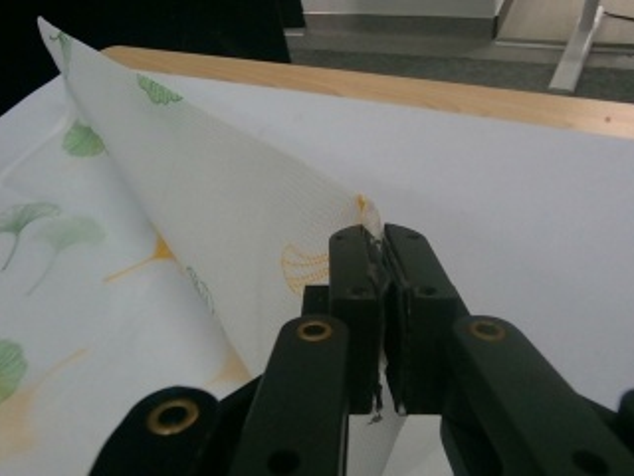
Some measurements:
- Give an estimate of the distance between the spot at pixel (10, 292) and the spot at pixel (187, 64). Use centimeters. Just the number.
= 25.8
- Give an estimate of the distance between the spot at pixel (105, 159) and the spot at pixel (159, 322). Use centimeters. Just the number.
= 16.7
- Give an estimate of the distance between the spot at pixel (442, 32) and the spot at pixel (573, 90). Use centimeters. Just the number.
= 50.4
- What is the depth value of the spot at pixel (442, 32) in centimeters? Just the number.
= 149.4
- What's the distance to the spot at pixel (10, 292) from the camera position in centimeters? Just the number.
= 26.6
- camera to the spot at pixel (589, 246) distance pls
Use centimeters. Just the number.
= 19.8
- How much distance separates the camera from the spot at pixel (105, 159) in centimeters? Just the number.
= 33.3
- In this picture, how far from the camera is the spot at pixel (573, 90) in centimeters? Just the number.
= 122.3
